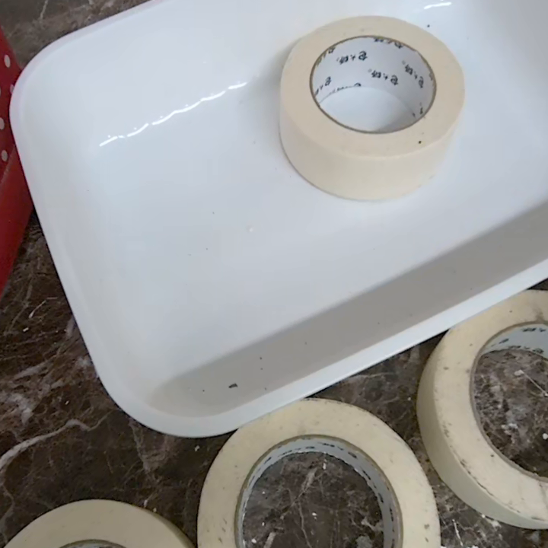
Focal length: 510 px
1. So how far away from us is the top art tape roll at (x=370, y=73) in this picture (centimetres)? Just the number.
36.4
2. What's the top art tape roll at (x=370, y=73)'s width (centimetres)? Just the number.
11.2
